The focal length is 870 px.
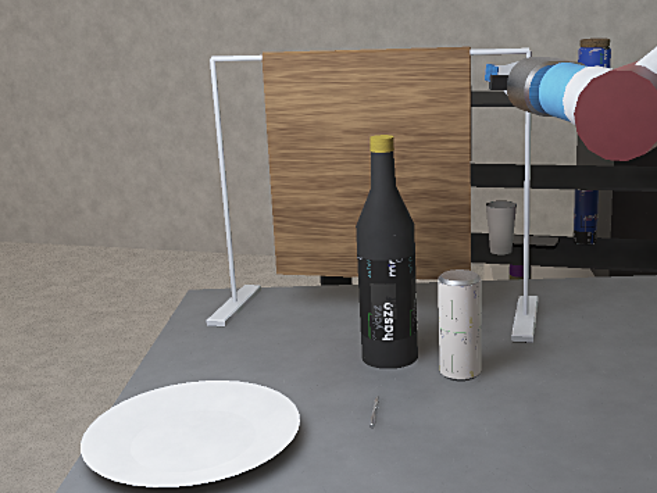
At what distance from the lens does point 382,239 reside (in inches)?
43.05

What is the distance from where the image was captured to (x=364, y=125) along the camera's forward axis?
1.244m

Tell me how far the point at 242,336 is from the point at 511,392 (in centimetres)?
41.7

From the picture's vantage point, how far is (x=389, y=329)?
1128mm

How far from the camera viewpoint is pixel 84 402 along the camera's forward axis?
252.9 centimetres

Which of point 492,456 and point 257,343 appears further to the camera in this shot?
point 257,343

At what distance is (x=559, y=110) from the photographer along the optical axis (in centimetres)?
87.6

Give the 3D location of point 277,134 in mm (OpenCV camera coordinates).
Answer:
(-75, -165, 1282)

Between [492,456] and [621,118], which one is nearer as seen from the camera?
[621,118]

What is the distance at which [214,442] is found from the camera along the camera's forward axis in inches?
38.52

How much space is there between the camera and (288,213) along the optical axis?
1.312m

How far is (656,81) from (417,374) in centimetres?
51.3

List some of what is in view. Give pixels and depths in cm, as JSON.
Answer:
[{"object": "bottle", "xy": [386, 267], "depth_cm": 110.4}, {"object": "plate", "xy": [189, 433], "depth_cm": 100.0}, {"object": "can", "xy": [460, 324], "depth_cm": 107.0}]

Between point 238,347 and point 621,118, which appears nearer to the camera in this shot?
point 621,118

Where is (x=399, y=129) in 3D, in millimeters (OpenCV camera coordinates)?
(100, -165, 1232)

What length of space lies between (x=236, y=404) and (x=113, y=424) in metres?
0.144

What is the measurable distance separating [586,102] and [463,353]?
16.01 inches

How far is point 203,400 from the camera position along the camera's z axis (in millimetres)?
1068
